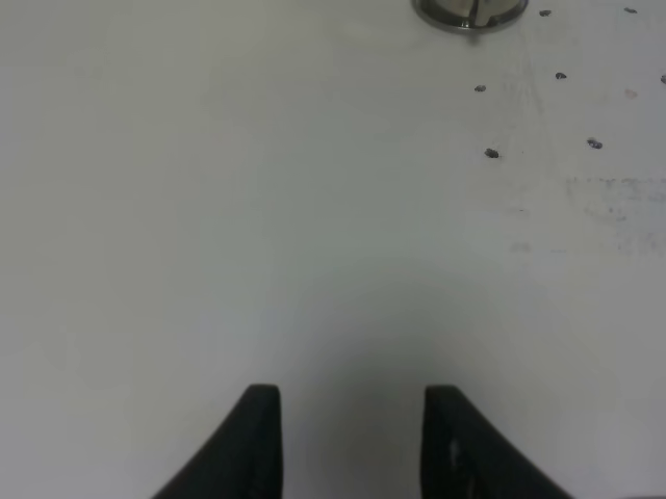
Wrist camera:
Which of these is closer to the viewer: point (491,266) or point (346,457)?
Point (346,457)
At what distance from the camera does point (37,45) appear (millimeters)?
479 mm
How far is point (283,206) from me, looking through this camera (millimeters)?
401 mm
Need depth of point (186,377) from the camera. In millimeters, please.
338 mm
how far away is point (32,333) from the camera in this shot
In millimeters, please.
353 mm
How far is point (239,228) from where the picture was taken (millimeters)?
391 mm
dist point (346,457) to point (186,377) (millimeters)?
94 mm
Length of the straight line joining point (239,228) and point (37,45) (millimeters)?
234 mm
